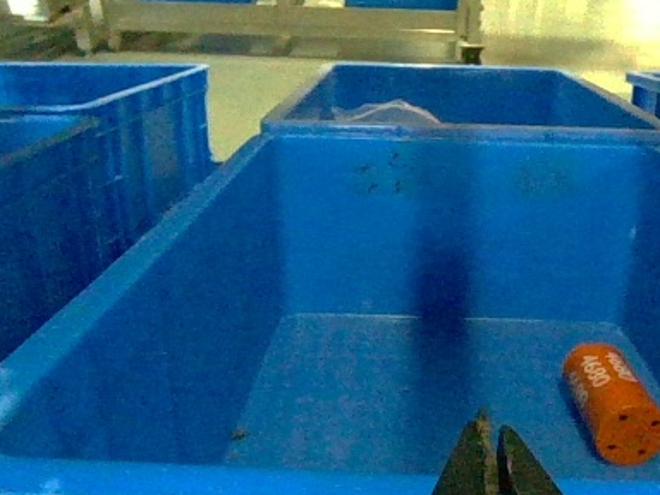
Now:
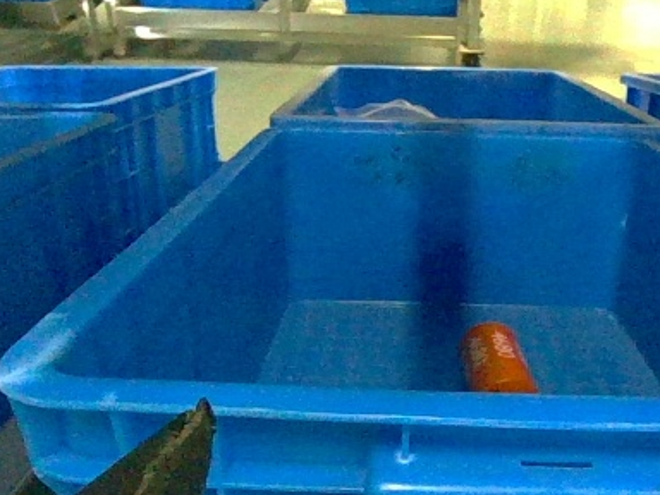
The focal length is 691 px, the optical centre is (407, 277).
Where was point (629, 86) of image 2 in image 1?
[635, 86]
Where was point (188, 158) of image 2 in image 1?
[179, 160]
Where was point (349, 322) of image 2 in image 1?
[344, 337]
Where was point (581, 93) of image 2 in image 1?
[587, 94]
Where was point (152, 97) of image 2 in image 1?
[139, 97]
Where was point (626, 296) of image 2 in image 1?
[635, 311]
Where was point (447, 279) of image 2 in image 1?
[447, 291]
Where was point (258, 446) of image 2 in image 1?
out of view
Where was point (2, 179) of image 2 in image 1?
out of view
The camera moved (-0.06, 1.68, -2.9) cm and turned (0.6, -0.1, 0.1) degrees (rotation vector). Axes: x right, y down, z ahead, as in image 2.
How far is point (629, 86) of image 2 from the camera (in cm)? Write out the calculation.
Match in image 1: (635, 86)
Lens distortion: small
With the camera's turn undone = (635, 86) rotated by (-0.6, 0.1, -0.1) degrees = (635, 93)
Disparity in y = 93 − 86 = 7 px, too small to triangulate
Depth by eye ≈ 99.6 cm
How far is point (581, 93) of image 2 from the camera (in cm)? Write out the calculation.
Match in image 1: (587, 94)
Lens distortion: small
With the camera's turn undone = (587, 94) rotated by (-0.6, 0.1, -0.1) degrees = (587, 101)
Disparity in y = 101 − 93 = 8 px, too small to triangulate
Depth by eye ≈ 86.7 cm
